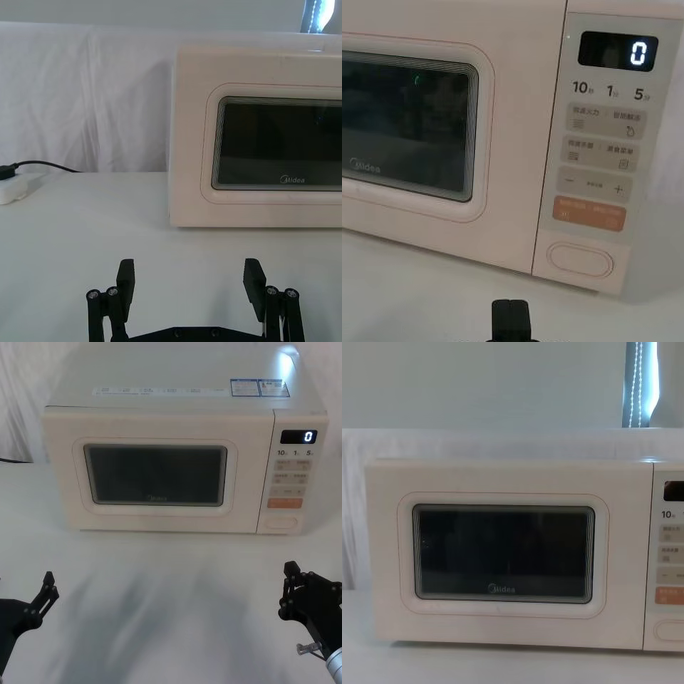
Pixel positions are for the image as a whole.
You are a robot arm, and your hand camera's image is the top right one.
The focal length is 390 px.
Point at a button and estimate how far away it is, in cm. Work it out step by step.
Location: (581, 258)
Edges: (547, 252), (613, 267)
Size in the image = √((613 - 547)² + (267 - 252)²) = 68 px
True size ≈ 5.7 cm
Distance = focal length · true size / size in the image = 390 · 5.7 / 68 = 32.7 cm
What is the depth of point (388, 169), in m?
0.38
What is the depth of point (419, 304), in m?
0.33
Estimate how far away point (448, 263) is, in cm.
38.7
